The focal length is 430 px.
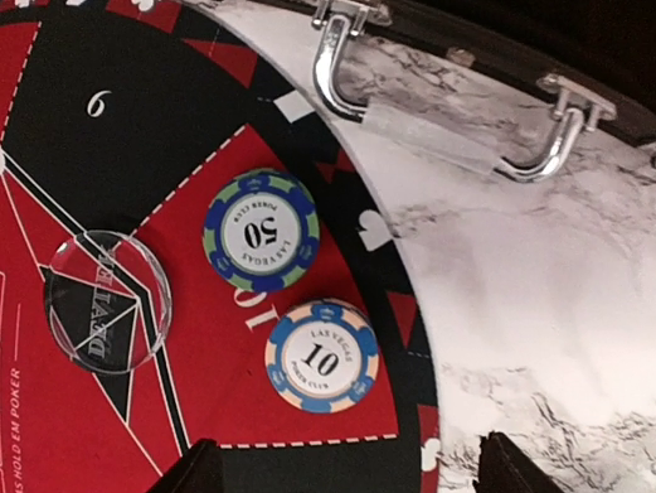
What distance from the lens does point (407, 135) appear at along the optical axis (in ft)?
0.513

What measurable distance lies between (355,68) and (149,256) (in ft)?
0.373

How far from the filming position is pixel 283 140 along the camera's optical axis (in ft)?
0.547

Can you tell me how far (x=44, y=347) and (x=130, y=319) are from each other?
55 mm

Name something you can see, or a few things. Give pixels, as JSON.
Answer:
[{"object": "clear disc", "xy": [108, 300]}]

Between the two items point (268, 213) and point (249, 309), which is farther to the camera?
point (249, 309)

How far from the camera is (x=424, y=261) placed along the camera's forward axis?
167mm

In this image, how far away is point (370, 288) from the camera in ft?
0.542

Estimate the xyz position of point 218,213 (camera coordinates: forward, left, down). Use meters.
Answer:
(0.147, 0.038, -0.011)

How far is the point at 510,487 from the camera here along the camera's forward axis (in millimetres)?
73

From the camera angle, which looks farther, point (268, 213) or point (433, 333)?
point (433, 333)

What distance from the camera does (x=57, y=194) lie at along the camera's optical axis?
0.560ft

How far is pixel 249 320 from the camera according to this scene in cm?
16.7

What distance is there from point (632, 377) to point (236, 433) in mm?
182

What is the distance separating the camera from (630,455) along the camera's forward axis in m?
0.163

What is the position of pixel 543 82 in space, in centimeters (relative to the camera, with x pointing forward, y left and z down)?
(14.2, -8.1, -6.2)

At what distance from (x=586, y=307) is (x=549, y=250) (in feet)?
0.103
